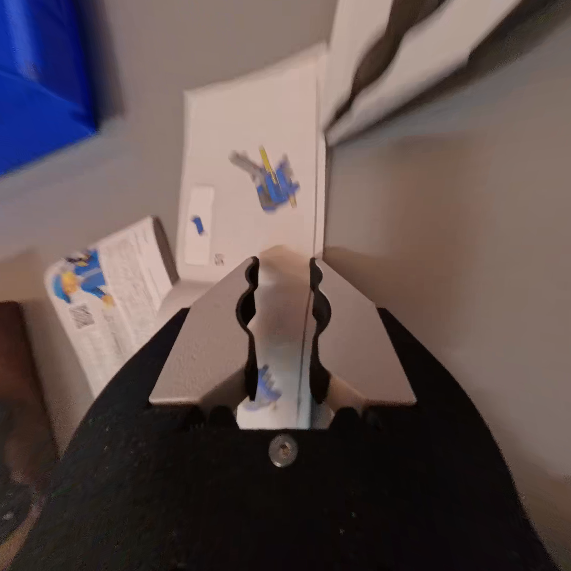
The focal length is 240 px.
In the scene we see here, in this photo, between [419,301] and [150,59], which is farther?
[150,59]

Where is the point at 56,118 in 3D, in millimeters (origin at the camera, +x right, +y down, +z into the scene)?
(-160, -116, 167)

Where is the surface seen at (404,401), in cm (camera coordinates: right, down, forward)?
(3.1, 3.1, 6.3)

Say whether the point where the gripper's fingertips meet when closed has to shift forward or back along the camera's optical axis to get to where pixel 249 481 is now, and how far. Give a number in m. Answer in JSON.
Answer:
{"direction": "back", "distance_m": 0.107}

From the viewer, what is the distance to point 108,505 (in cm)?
4.3

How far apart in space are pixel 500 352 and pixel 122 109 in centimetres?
30.9

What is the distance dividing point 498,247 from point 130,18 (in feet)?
1.001

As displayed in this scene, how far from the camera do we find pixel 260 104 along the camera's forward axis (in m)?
0.163

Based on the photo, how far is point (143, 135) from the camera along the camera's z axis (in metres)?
0.184

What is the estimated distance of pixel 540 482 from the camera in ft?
0.437

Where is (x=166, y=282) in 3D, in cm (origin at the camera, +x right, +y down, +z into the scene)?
(-8.6, -0.2, 17.4)

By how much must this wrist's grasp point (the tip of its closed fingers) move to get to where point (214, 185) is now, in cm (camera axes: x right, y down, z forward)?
(-5.1, -5.7, 1.9)

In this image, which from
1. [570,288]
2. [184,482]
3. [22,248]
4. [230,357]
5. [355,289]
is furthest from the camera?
[22,248]

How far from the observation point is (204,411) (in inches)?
2.48

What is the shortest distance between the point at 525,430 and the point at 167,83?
32.4 cm

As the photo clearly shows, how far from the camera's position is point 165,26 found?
17.8 centimetres

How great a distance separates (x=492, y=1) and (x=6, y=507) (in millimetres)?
387

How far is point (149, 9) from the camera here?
0.180 m

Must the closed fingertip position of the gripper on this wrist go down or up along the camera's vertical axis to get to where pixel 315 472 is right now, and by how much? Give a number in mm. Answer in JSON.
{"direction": "down", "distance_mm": 51}

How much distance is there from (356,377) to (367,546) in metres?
0.035

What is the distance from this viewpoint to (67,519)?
0.142 feet

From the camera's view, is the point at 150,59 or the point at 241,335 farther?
the point at 150,59

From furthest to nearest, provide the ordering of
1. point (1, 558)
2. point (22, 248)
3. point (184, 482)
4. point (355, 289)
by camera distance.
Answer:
point (22, 248) > point (1, 558) > point (355, 289) > point (184, 482)

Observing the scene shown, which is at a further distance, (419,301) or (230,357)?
(419,301)

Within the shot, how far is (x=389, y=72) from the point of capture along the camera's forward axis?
10.2cm

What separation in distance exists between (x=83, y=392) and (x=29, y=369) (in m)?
0.054

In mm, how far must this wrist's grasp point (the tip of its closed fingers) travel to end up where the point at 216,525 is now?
125
